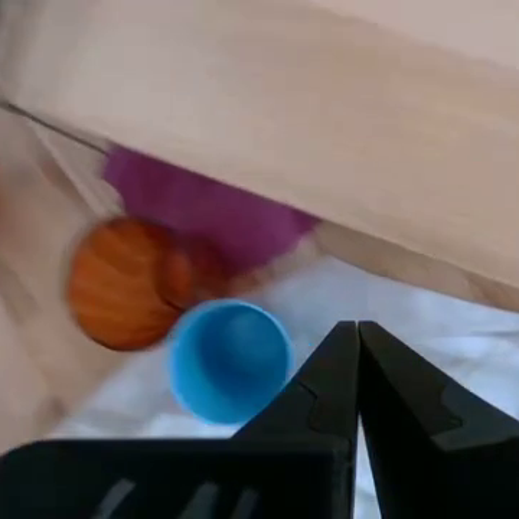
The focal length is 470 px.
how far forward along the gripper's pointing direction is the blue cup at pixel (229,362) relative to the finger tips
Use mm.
211
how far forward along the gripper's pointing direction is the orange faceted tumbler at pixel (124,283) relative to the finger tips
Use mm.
236
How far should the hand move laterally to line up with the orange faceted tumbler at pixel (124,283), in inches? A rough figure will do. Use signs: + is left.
6
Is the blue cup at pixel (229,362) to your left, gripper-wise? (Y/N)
Y
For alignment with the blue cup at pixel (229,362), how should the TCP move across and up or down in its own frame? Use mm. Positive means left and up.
[79, -143]
